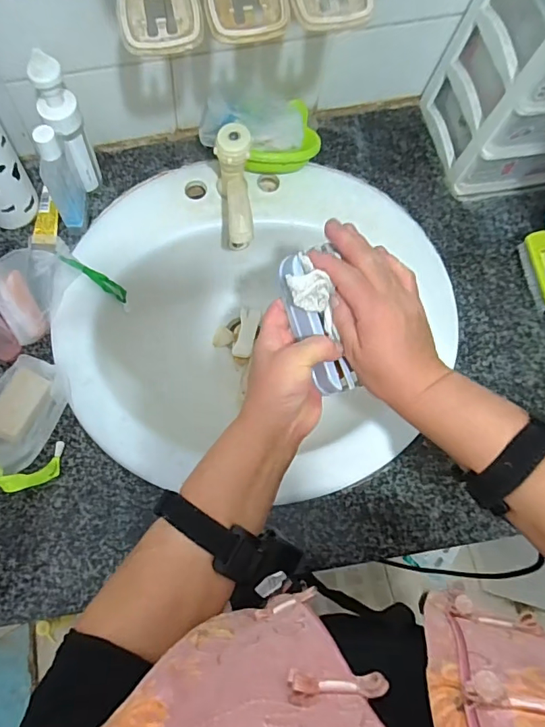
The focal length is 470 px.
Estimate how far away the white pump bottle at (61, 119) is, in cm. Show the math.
Opposite edges: (32, 50), (95, 189)
True size ≈ 18.4 cm
Size in pixels = √((95 − 32)² + (189 − 50)²) = 153 px
Depth = focal length × true size / size in pixels = 470 × 18.4 / 153 = 56.5 cm
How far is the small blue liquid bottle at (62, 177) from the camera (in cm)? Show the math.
Opposite edges: (34, 128), (85, 228)
True size ≈ 13.5 cm
Size in pixels = √((85 − 34)² + (228 − 128)²) = 112 px
Depth = focal length × true size / size in pixels = 470 × 13.5 / 112 = 56.7 cm
